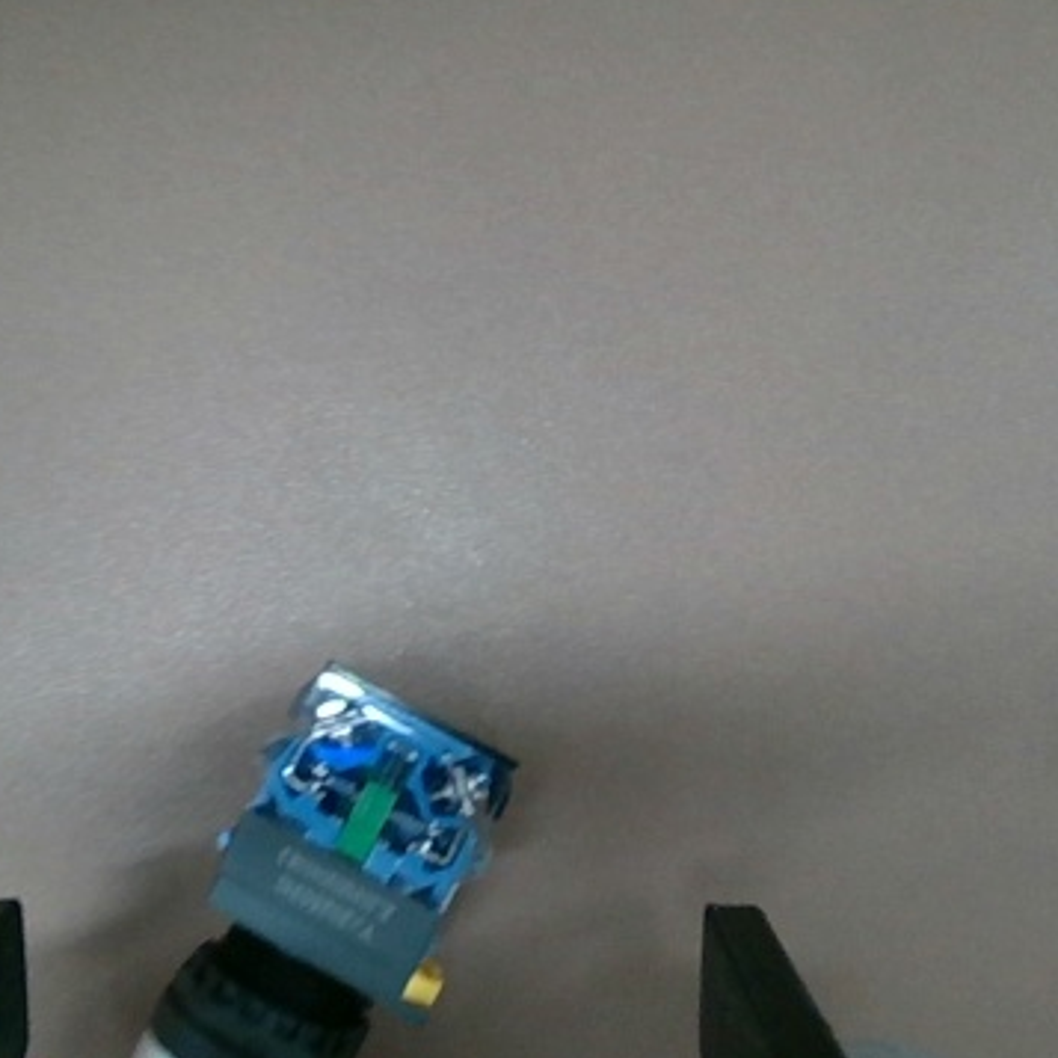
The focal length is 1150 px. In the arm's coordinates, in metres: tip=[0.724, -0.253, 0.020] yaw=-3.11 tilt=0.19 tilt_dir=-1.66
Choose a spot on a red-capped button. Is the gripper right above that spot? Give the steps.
Red-capped button: at (360, 875)
Going straight down, the gripper lands at: (367, 925)
Gap right in the picture ~ -0.002 m
Gap up in the picture ~ 0.007 m
Picture right, in the arm's axes = (cos(yaw), sin(yaw)) = (cos(-3.11), sin(-3.11)) = (-1.000, -0.032)
Picture up, in the arm's axes = (-sin(yaw), cos(yaw)) = (0.032, -1.000)
Move = gap right * picture right + gap up * picture up = -0.002 * (-1.000, -0.032) + 0.007 * (0.032, -1.000) = (0.002, -0.007) m
Goal = tip + move = (0.724, -0.253) + (0.002, -0.007) = (0.726, -0.260) m
Distance to move = sqrt(0.002**2 + (-0.007)**2) = 0.007 m
Lined up (within 0.02 m)? 0.007 < 0.02, so yes
